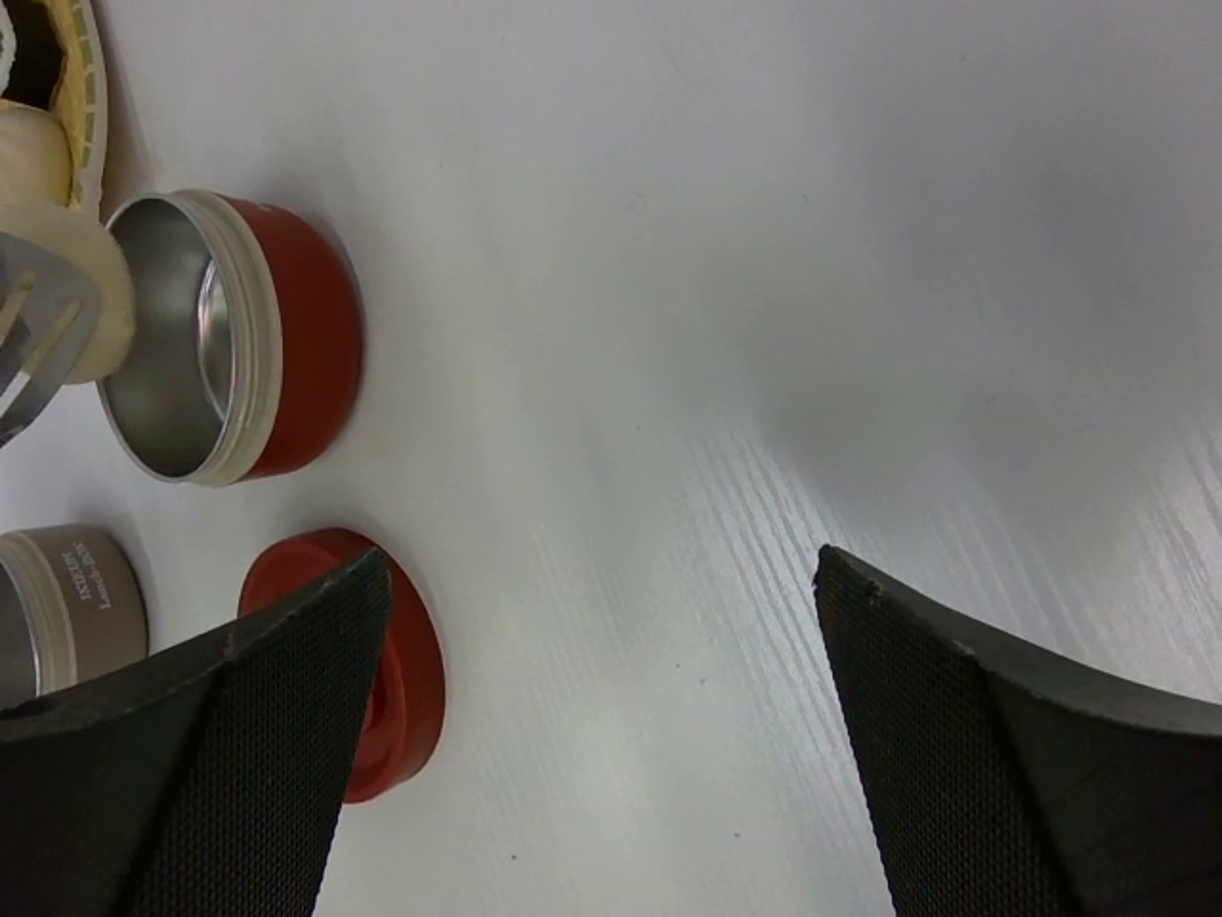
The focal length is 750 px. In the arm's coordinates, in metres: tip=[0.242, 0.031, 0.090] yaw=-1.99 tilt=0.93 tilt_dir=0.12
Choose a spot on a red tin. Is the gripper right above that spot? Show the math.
Red tin: pixel (289, 335)
Going straight down, the gripper lands at: (757, 506)
Gap right in the picture ≈ -0.170 m
Gap up in the picture ≈ 0.054 m
Picture right, in the arm's axes = (cos(yaw), sin(yaw)) = (cos(-1.99), sin(-1.99)) = (-0.407, -0.913)
Picture up, in the arm's axes = (-sin(yaw), cos(yaw)) = (0.913, -0.407)
Move = gap right * picture right + gap up * picture up = -0.170 * (-0.407, -0.913) + 0.054 * (0.913, -0.407) = (0.118, 0.133) m
Goal = tip + move = (0.242, 0.031) + (0.118, 0.133) = (0.360, 0.164) m
Length of the move = sqrt(0.118^2 + 0.133^2) = 0.178 m
Lined up (within 0.02 m)? 0.178 >= 0.02, so no
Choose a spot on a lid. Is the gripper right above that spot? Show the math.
Lid: pixel (415, 669)
Going straight down, the gripper lands at: (757, 506)
Gap right in the picture ≈ -0.134 m
Gap up in the picture ≈ -0.075 m
Picture right, in the arm's axes = (cos(yaw), sin(yaw)) = (cos(-1.99), sin(-1.99)) = (-0.407, -0.913)
Picture up, in the arm's axes = (-sin(yaw), cos(yaw)) = (0.913, -0.407)
Move = gap right * picture right + gap up * picture up = -0.134 * (-0.407, -0.913) + (-0.075) * (0.913, -0.407) = (-0.014, 0.153) m
Goal = tip + move = (0.242, 0.031) + (-0.014, 0.153) = (0.228, 0.184) m
Length of the move = sqrt((-0.014)^2 + 0.153^2) = 0.154 m
Lined up (within 0.02 m)? 0.154 >= 0.02, so no
